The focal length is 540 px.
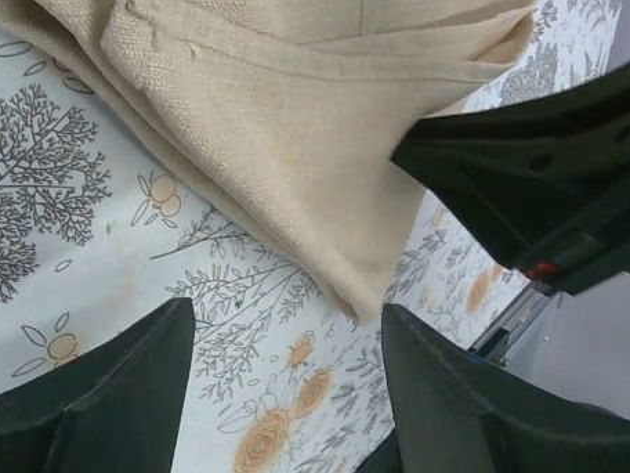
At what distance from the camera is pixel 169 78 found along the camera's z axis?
136 mm

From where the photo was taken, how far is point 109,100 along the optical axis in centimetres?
14.7

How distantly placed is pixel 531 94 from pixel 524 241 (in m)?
0.218

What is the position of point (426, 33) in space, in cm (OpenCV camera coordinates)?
(5.3, -9.7, 26.5)

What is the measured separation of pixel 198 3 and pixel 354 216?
128 millimetres

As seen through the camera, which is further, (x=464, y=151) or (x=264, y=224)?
(x=464, y=151)

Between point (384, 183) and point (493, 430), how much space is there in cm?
20.7

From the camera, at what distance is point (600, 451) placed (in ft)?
0.149

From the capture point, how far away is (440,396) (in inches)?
3.62

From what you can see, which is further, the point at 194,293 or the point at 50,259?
the point at 194,293

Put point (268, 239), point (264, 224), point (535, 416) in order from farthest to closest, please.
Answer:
1. point (268, 239)
2. point (264, 224)
3. point (535, 416)

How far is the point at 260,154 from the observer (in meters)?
0.181

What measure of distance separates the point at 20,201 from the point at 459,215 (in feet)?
0.634

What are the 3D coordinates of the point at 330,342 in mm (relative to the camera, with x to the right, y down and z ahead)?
(9, 59, 304)

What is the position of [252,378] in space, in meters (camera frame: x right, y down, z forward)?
(-0.030, 0.068, 0.257)

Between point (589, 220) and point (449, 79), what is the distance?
0.326ft

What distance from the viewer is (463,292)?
1.459 ft

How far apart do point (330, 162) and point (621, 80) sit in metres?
0.112

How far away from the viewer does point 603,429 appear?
0.064 m

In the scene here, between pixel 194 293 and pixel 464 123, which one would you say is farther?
pixel 464 123

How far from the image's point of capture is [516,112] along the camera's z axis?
0.234m

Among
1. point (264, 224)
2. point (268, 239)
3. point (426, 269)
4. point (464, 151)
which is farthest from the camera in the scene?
point (426, 269)

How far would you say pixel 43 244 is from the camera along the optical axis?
15.5cm
